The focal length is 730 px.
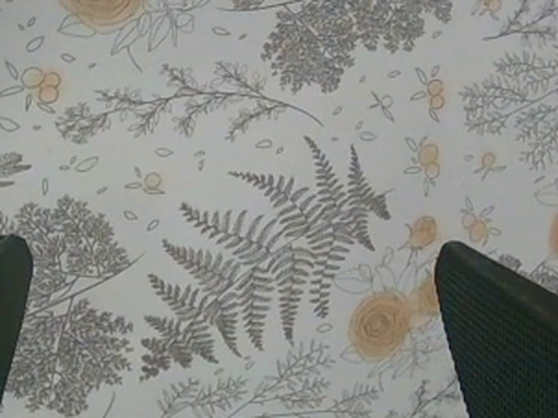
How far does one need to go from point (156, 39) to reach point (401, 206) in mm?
165

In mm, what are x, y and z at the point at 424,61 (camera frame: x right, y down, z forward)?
(77, -79, 388)

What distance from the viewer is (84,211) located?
326 millimetres

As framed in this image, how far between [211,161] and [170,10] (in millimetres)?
74

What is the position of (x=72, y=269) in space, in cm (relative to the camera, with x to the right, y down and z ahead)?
(-9.5, 2.7, 33.0)

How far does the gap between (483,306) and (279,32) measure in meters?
0.249

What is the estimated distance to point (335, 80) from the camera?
367 millimetres

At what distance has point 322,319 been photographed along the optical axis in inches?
15.63

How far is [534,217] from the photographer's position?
0.449m

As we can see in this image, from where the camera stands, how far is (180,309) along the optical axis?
14.13 inches

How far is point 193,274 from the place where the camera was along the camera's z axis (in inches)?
14.08

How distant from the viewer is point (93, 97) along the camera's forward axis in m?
0.316

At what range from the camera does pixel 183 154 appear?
1.119ft

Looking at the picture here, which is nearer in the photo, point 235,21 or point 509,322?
point 509,322

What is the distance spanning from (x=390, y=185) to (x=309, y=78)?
0.256 ft

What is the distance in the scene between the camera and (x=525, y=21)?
0.412m

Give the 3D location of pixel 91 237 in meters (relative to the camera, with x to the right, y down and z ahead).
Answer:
(-0.087, 0.013, 0.331)

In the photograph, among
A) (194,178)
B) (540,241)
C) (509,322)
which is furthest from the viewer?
(540,241)

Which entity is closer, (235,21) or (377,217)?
(235,21)

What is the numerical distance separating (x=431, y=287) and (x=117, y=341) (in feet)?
0.600

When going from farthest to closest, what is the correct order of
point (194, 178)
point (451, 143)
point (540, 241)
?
point (540, 241) → point (451, 143) → point (194, 178)

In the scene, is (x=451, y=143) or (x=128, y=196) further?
(x=451, y=143)
